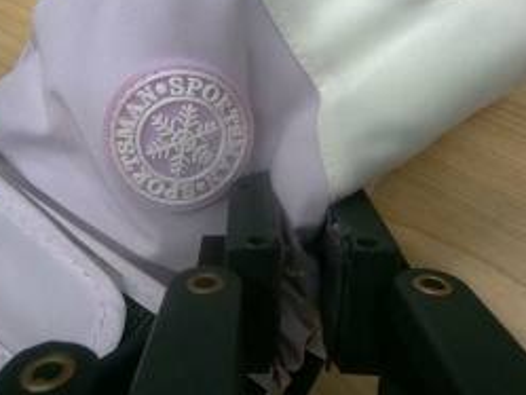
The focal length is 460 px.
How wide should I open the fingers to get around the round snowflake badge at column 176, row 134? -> I'd put it at 27 mm.
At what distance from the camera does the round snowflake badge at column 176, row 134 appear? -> Approximately 89 mm.
